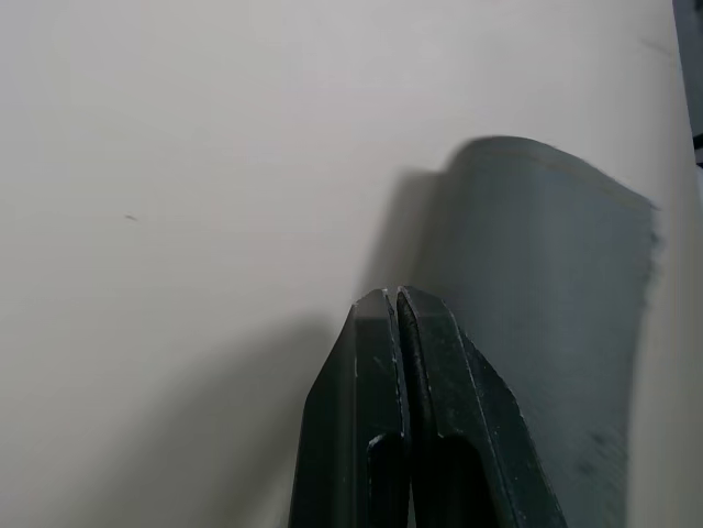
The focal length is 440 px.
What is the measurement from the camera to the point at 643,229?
0.478ft

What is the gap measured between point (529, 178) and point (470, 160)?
0.065ft

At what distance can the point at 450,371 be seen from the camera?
6.5cm

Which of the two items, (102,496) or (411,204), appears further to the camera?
(411,204)

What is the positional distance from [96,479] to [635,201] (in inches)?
6.88

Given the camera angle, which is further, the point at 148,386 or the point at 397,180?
the point at 397,180

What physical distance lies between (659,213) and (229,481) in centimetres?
16.6

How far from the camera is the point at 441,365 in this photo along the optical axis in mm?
66

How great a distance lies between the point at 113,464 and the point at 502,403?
0.254 ft

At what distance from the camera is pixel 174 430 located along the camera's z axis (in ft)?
0.301

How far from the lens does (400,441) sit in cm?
5.8

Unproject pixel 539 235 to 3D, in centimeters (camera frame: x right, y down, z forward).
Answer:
(5.5, -0.9, 12.6)

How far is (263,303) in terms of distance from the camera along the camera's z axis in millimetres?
104

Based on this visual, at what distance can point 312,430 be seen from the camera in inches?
2.35

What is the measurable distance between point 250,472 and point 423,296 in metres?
0.054

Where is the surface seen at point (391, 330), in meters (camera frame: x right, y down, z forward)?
(0.007, 0.011, 0.077)

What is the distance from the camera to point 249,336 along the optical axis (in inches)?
3.97

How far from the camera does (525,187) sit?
0.131 m

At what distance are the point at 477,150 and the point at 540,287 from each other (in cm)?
4.6

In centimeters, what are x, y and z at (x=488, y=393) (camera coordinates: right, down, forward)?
(2.0, 1.9, 6.4)

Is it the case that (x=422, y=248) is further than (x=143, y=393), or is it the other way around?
(x=422, y=248)
